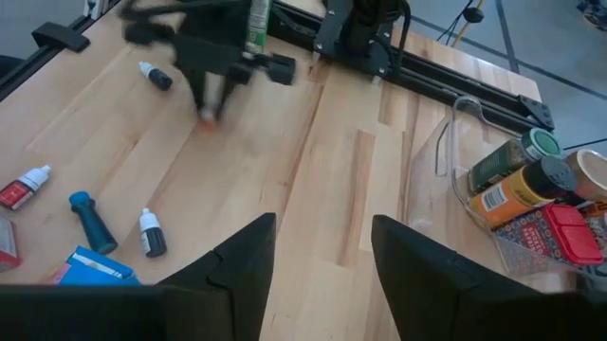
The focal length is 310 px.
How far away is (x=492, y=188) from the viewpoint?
1.261 feet

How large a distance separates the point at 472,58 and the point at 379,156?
0.380 metres

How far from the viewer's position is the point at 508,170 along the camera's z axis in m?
0.377

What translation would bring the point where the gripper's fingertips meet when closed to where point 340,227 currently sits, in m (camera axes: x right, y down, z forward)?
(0.036, 0.046, 0.250)

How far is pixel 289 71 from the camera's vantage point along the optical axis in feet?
1.102

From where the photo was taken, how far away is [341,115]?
0.454 m

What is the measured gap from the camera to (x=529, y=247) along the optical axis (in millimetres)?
356

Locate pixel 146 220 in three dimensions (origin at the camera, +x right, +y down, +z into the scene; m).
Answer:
(-0.149, 0.046, 0.295)

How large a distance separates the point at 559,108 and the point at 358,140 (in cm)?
262.0

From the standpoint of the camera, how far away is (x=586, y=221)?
341 millimetres

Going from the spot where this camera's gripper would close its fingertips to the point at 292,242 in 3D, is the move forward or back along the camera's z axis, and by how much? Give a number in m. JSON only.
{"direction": "forward", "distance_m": 0.226}

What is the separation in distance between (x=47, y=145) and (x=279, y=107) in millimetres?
268

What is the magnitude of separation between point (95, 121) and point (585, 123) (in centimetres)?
299.9

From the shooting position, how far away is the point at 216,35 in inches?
11.15

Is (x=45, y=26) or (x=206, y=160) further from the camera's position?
(x=45, y=26)

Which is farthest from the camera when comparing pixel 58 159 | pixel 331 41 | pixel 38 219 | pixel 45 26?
pixel 331 41

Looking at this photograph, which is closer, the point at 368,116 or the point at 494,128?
the point at 368,116

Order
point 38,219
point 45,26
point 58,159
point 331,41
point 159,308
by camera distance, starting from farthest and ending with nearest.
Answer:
point 331,41 > point 45,26 > point 58,159 > point 38,219 > point 159,308

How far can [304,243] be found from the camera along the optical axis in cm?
33.8

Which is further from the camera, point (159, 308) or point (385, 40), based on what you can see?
point (385, 40)

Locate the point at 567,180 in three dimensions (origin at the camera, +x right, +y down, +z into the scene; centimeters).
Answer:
(28.5, 0.9, 32.6)

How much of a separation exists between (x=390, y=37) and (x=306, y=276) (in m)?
0.440

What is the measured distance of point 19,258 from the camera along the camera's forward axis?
265 millimetres

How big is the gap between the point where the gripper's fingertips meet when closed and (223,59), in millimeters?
224

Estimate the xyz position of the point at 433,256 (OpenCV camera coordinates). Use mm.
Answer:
(31, 20, 72)

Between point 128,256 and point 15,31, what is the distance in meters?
0.341

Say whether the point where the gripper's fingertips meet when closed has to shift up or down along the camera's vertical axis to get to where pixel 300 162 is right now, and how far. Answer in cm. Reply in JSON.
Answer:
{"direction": "up", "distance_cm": 3.1}
